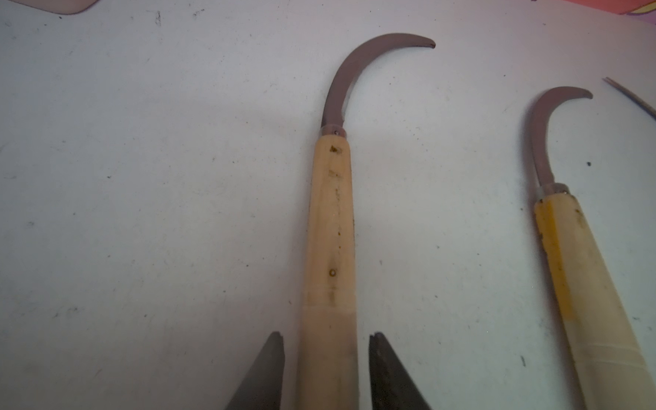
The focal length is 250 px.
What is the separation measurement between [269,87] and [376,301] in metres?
0.145

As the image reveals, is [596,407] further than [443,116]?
No

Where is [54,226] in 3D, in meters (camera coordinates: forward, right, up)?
(0.110, -0.124, -0.009)

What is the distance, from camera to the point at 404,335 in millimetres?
118

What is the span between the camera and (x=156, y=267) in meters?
0.111

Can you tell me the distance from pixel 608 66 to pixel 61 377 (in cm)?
48.9

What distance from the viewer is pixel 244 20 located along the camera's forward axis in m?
0.198

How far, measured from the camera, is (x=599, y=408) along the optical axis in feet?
0.352

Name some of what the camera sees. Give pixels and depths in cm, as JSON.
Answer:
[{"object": "pale wooden handle", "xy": [331, 224], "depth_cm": 11.1}]

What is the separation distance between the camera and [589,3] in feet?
1.203

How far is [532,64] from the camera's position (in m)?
0.248

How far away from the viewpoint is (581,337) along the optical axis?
11.9 cm

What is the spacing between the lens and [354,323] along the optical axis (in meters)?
0.097

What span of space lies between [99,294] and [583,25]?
20.75 inches

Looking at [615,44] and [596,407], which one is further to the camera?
[615,44]

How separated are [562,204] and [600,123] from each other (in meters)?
0.148

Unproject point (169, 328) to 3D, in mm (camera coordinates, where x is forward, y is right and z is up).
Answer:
(102, -66, -48)

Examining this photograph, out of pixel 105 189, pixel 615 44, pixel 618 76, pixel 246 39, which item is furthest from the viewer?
pixel 615 44
